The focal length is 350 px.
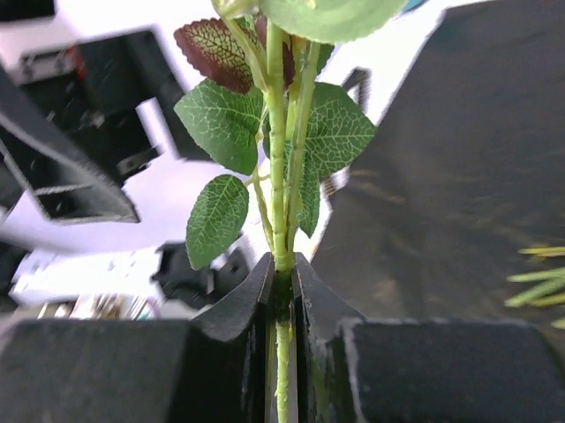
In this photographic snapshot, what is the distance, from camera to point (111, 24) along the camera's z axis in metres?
0.586

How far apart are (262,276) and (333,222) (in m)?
0.351

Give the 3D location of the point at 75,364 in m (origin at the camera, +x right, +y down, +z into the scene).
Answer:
(-0.019, 0.014, 0.031)

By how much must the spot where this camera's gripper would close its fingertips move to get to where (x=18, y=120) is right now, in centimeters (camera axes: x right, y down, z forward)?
(-15.0, -7.3, 4.5)

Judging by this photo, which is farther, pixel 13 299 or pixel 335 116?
pixel 13 299

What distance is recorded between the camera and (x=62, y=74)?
0.235 metres

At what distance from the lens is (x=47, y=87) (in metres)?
0.230

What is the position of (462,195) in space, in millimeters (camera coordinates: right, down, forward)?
(174, -20, 339)

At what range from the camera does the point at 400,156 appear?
16.36 inches

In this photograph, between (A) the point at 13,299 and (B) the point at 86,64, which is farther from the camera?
(A) the point at 13,299

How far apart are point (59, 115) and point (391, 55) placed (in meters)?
0.460

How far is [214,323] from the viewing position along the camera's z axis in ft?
0.239

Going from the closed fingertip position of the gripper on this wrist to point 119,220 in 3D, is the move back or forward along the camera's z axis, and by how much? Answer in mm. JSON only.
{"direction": "forward", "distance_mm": 55}

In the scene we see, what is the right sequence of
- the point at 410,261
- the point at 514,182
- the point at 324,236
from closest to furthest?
the point at 514,182 < the point at 410,261 < the point at 324,236

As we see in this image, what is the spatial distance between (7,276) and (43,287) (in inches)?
2.02

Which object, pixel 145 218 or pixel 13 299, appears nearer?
pixel 13 299

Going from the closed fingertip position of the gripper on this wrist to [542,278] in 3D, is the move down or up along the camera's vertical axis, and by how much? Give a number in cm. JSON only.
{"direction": "down", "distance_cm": 2.9}

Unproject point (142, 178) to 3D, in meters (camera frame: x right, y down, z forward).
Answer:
(-0.308, -0.079, 0.741)

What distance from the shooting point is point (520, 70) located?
34.2cm

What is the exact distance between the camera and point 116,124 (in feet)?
0.877

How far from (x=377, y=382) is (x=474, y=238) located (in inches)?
12.92

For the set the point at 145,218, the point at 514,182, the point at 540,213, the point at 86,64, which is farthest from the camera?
the point at 145,218

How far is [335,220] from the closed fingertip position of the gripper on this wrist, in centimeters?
30.8

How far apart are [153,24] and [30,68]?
45.7 cm

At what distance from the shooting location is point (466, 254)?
31.4 centimetres

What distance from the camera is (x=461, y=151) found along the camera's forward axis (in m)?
0.359

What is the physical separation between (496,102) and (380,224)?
0.171 m
